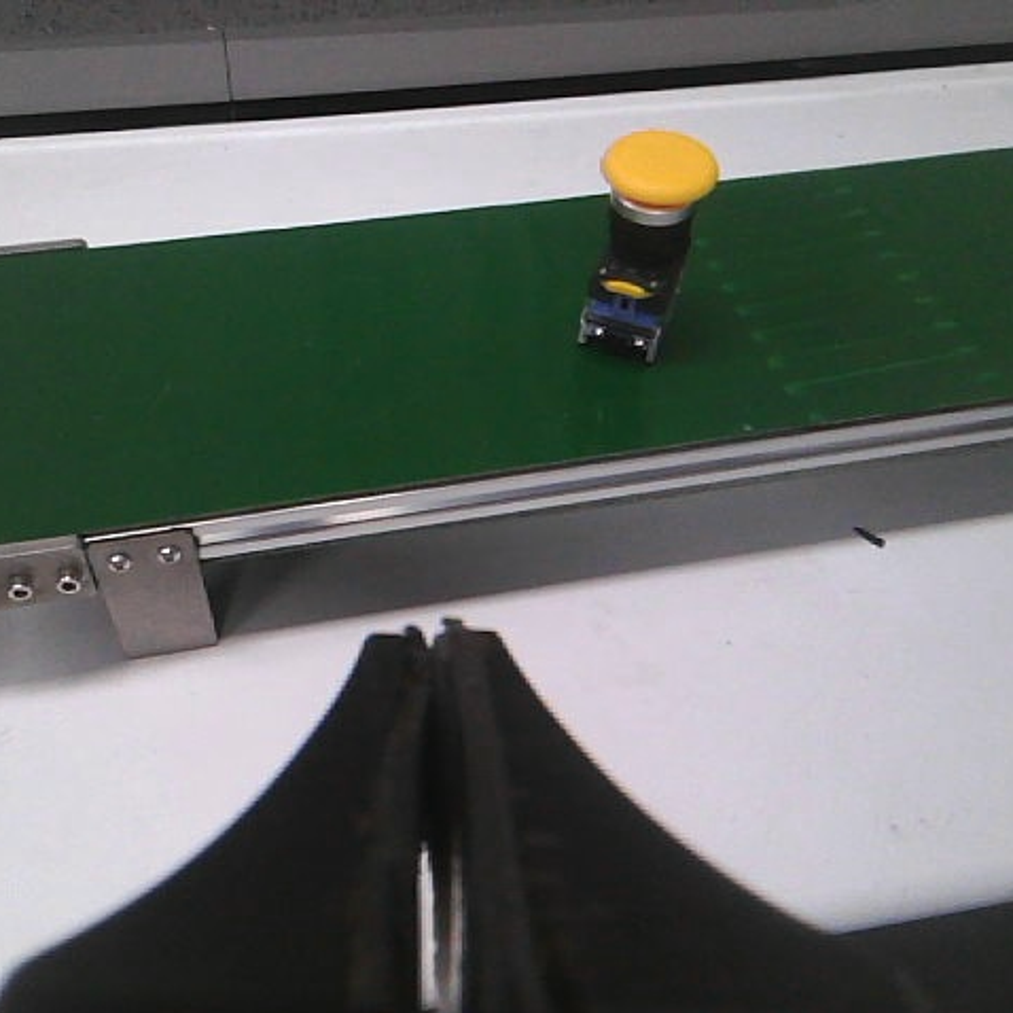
The green conveyor belt at pixel (58, 393), as compared with the yellow button at pixel (651, 168), is found further to the left in the image.
The yellow button at pixel (651, 168) is the target; the vertical direction the green conveyor belt at pixel (58, 393) needs to travel in the image is up.
